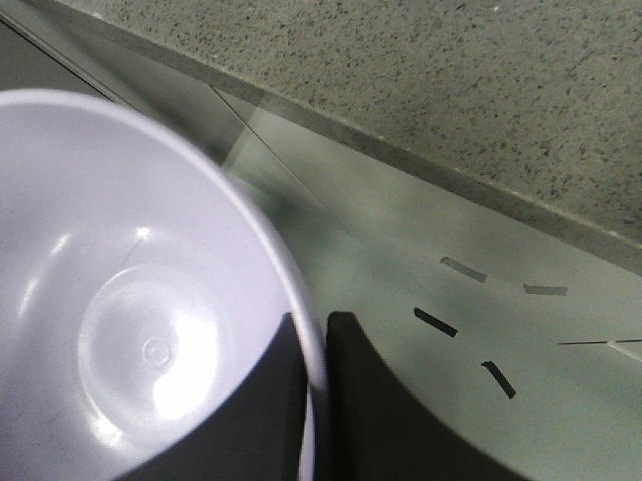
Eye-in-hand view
- depth from camera for the spot at <292, 70>
A: 162mm
B: 279mm
C: 827mm
D: 480mm
- B
- depth from camera for the spot at <47, 111>
A: 112mm
B: 59mm
C: 214mm
D: 408mm
- A
- depth from camera for the spot at <155, 183>
A: 279mm
B: 133mm
- B
- depth from camera for the spot at <12, 179>
A: 29mm
B: 62mm
C: 133mm
D: 13mm
- C
- depth from camera for the spot at <454, 358>
A: 981mm
B: 2028mm
- A
